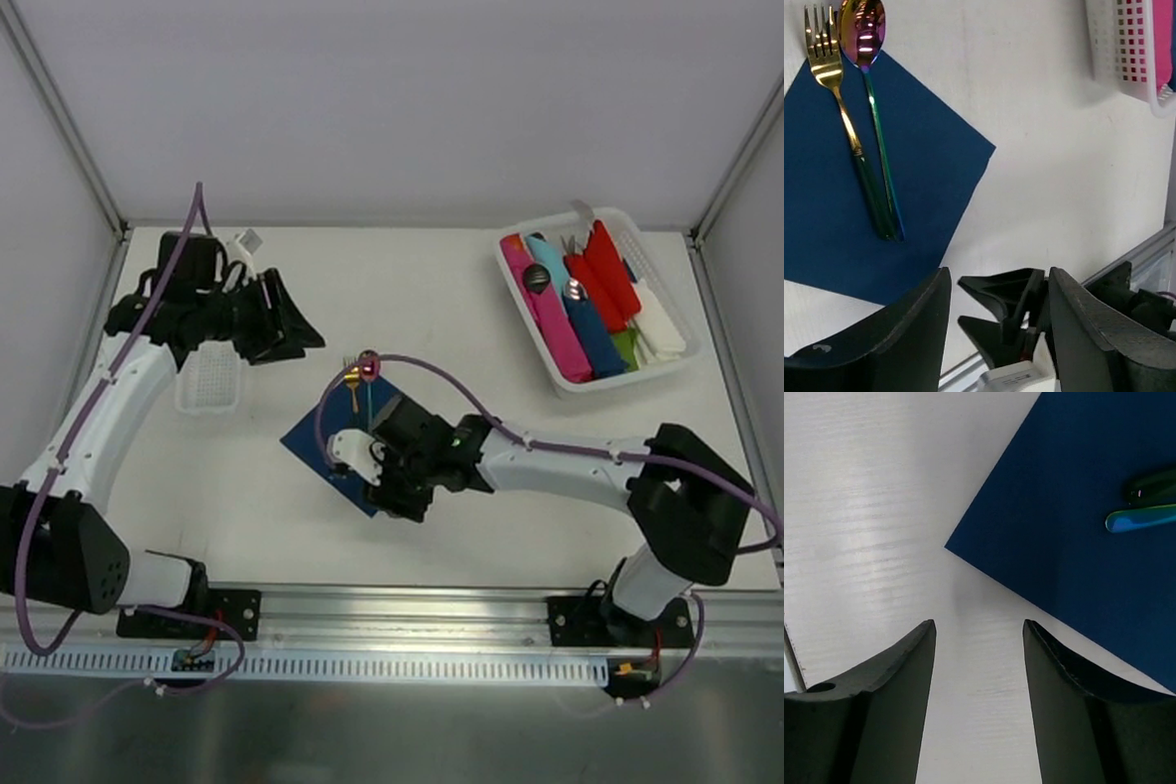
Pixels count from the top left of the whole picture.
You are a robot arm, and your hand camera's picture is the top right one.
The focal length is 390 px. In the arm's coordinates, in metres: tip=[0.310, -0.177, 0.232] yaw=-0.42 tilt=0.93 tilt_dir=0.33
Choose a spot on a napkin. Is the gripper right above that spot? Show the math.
Napkin: pixel (830, 185)
Where the gripper would land: (802, 191)
Gap right in the image ≈ 0.022 m
Gap up in the image ≈ 0.002 m
Image right, in the arm's axes = (cos(yaw), sin(yaw)) = (cos(-0.42), sin(-0.42)) = (0.913, -0.408)
Image up, in the arm's axes = (-sin(yaw), cos(yaw)) = (0.408, 0.913)
Move = gap right × image right + gap up × image up = 0.022 × (0.913, -0.408) + 0.002 × (0.408, 0.913) = (0.021, -0.007) m
Goal = tip + move = (0.310, -0.177) + (0.021, -0.007) = (0.331, -0.184) m
Distance to move = √(0.021² + (-0.007)²) = 0.022 m
Lined up (within 0.02 m)? 0.022 ≥ 0.02, so no
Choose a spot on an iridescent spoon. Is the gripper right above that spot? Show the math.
Iridescent spoon: pixel (863, 35)
Where the gripper would land: (802, 191)
Gap right in the image ≈ 0.051 m
Gap up in the image ≈ 0.114 m
Image right, in the arm's axes = (cos(yaw), sin(yaw)) = (cos(-0.42), sin(-0.42)) = (0.913, -0.408)
Image up, in the arm's axes = (-sin(yaw), cos(yaw)) = (0.408, 0.913)
Move = gap right × image right + gap up × image up = 0.051 × (0.913, -0.408) + 0.114 × (0.408, 0.913) = (0.093, 0.083) m
Goal = tip + move = (0.310, -0.177) + (0.093, 0.083) = (0.403, -0.094) m
Distance to move = √(0.093² + 0.083²) = 0.125 m
Lined up (within 0.02 m)? 0.125 ≥ 0.02, so no
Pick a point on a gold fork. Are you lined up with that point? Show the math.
Gold fork: pixel (830, 74)
Where the gripper would land: (802, 191)
Gap right in the image ≈ 0.031 m
Gap up in the image ≈ 0.086 m
Image right, in the arm's axes = (cos(yaw), sin(yaw)) = (cos(-0.42), sin(-0.42)) = (0.913, -0.408)
Image up, in the arm's axes = (-sin(yaw), cos(yaw)) = (0.408, 0.913)
Move = gap right × image right + gap up × image up = 0.031 × (0.913, -0.408) + 0.086 × (0.408, 0.913) = (0.063, 0.066) m
Goal = tip + move = (0.310, -0.177) + (0.063, 0.066) = (0.373, -0.111) m
Distance to move = √(0.063² + 0.066²) = 0.091 m
Lined up (within 0.02 m)? 0.091 ≥ 0.02, so no
